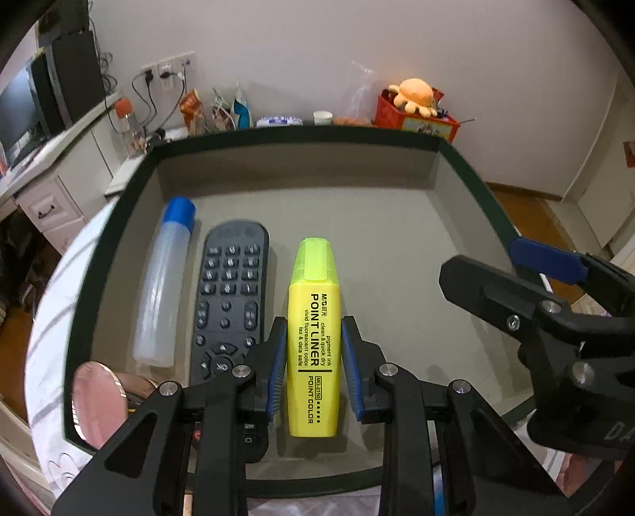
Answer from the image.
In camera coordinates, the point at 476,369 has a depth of 126 millimeters.
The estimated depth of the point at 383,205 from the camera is 206 millimeters.
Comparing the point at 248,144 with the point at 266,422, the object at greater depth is the point at 248,144.
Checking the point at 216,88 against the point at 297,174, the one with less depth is the point at 297,174.
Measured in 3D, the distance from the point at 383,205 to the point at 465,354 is 140 millimeters.
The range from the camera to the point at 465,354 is 133 millimeters.
